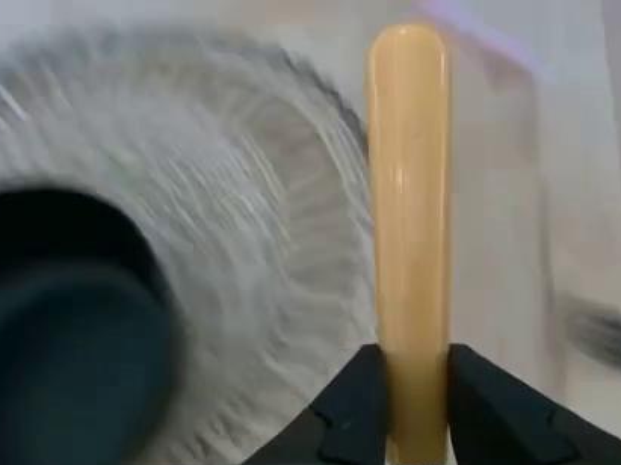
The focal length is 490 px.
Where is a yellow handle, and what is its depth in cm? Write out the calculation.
Pixel: (408, 80)
Endpoints: (376, 246), (449, 246)
Apparent size = 449 - 376 = 73 px
Real size ≈ 1.4 cm
Depth = focal length × real size / apparent size = 490 × 1.4 / 73 = 9.4 cm
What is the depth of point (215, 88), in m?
0.318
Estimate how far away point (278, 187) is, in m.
0.281
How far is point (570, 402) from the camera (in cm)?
22.7
